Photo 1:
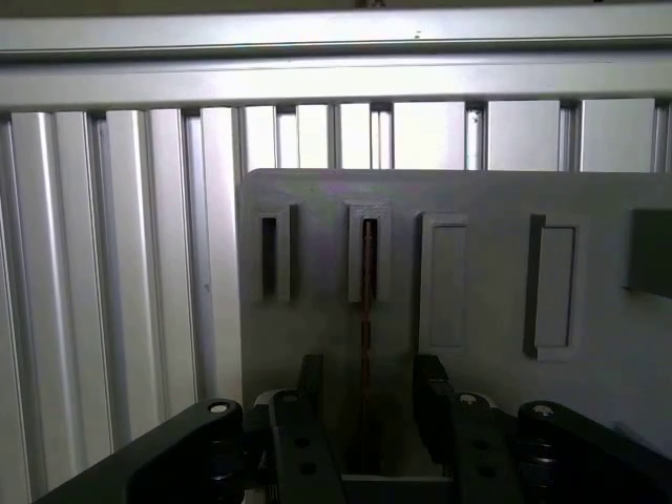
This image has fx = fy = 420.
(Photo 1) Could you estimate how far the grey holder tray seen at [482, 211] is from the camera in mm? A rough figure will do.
166

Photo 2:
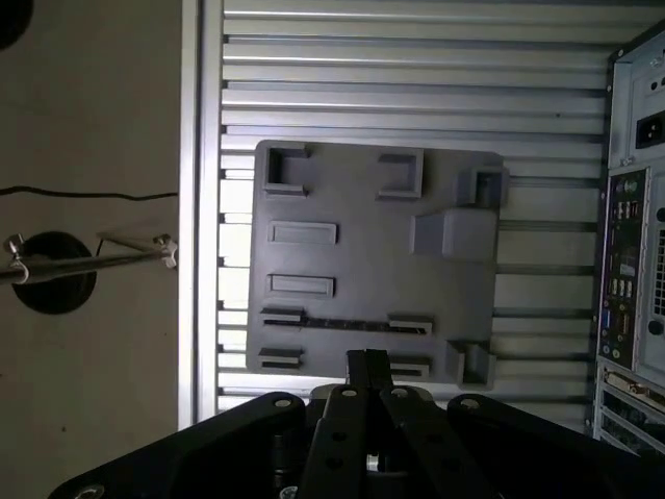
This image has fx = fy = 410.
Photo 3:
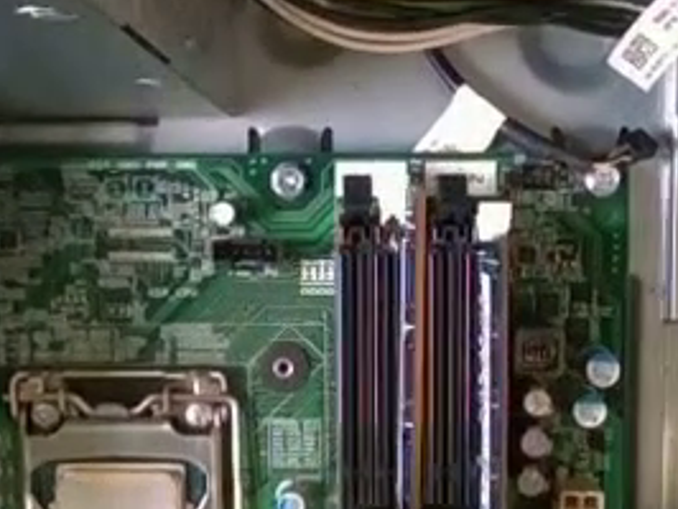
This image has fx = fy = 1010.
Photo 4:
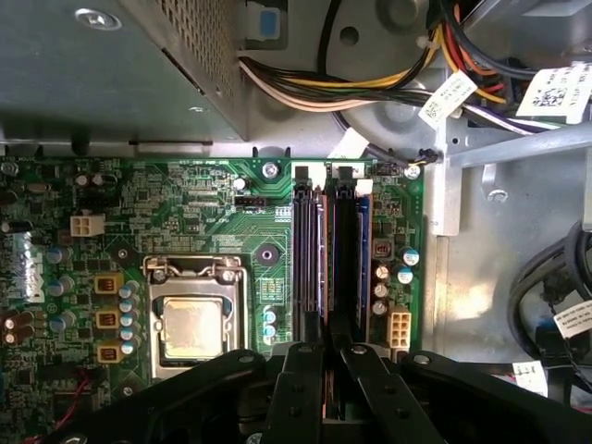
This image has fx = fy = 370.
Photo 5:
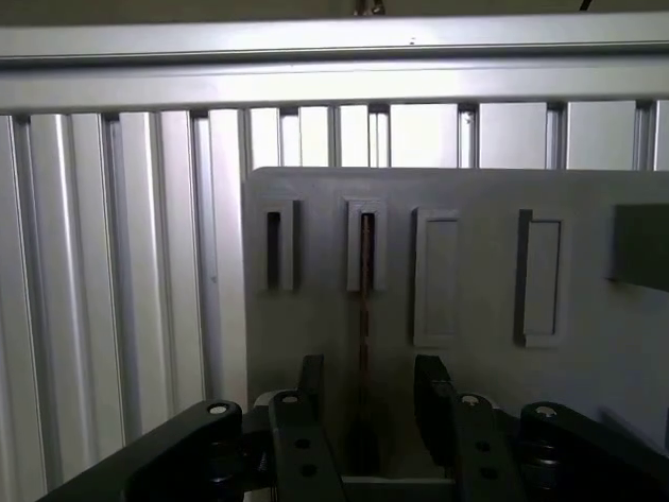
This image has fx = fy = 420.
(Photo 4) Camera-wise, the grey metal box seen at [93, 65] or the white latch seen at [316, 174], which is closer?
grey metal box

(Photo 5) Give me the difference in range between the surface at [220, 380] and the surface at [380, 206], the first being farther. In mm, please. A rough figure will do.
36

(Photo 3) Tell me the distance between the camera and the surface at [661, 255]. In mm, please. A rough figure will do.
241

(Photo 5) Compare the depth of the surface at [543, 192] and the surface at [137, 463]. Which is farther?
surface at [543, 192]

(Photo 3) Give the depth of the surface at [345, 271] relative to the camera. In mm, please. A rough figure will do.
228

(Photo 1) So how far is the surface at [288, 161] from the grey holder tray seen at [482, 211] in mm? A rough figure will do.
82

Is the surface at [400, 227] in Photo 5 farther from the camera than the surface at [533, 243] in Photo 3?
No

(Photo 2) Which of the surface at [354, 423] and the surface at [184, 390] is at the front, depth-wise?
surface at [354, 423]

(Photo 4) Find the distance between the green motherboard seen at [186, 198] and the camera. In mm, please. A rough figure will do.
187

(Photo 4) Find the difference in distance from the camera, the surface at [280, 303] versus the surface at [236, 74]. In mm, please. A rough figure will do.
32

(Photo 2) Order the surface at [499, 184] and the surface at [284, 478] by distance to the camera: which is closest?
surface at [284, 478]

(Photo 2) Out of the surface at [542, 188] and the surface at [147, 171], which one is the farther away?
surface at [147, 171]

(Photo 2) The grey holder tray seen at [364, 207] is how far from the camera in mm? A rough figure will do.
360

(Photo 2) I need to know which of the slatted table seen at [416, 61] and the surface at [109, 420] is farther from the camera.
surface at [109, 420]

